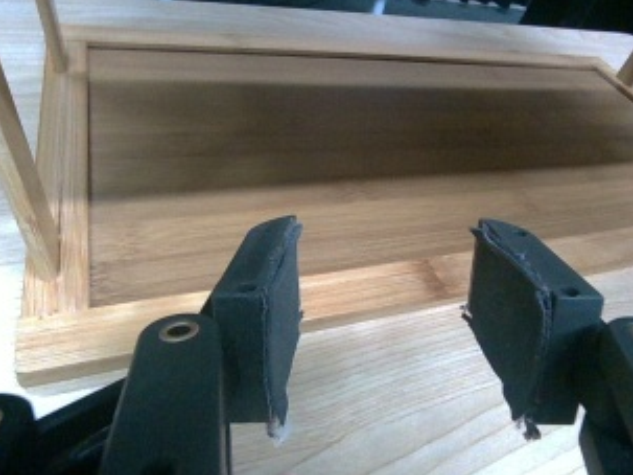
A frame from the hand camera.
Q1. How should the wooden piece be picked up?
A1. Grip its raised edge firmly

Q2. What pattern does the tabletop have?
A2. It has a pale wood grain with fine streaks.

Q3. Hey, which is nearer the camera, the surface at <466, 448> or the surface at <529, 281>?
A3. The surface at <529, 281>

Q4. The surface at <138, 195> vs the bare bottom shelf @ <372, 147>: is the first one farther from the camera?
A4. No

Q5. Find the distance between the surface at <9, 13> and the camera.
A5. 30.1 centimetres

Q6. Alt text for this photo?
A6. Two dark gripper fingers are open in front of an empty wooden rack on a pale wood surface.

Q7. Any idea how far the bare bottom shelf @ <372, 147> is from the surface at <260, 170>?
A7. 7.1 centimetres

